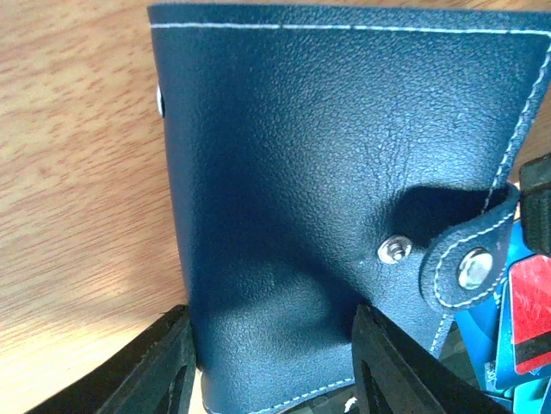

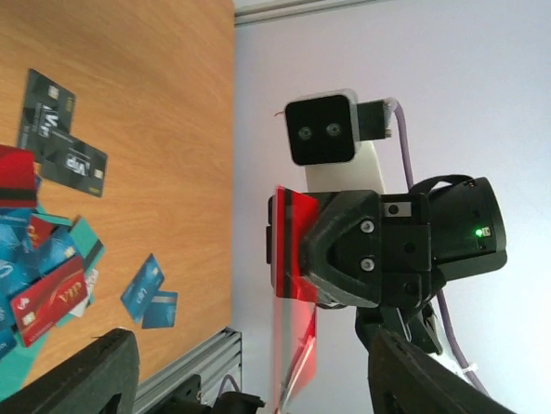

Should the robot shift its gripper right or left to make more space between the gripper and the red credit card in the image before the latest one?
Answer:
Left
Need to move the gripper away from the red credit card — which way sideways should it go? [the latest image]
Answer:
Right
